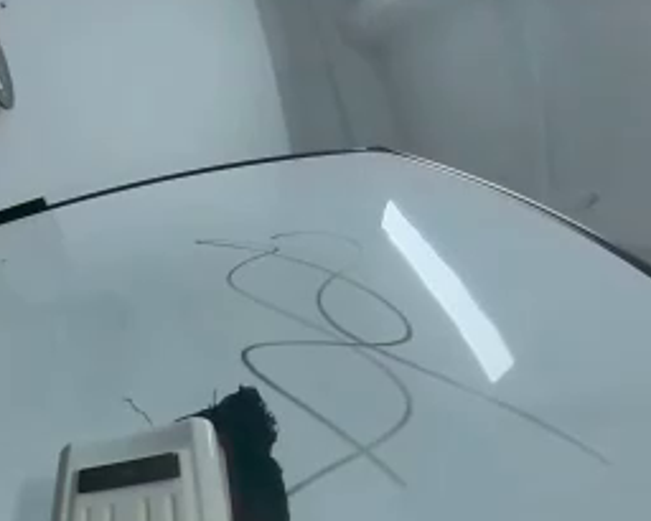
point [204, 247]-to-point [87, 100] depth gap (meters)	1.98
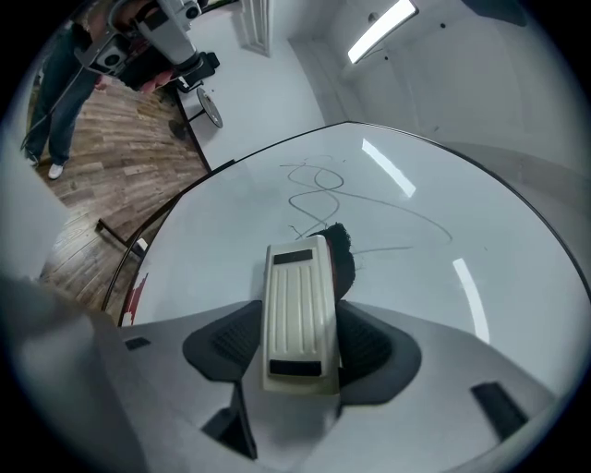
point [268, 322]-to-point [355, 195] depth gap (meters)	0.10
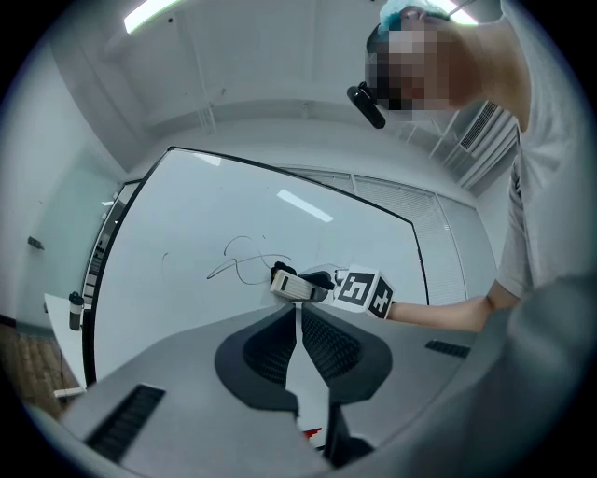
point [401, 212]-to-point [281, 129] depth gap (meters)	0.38
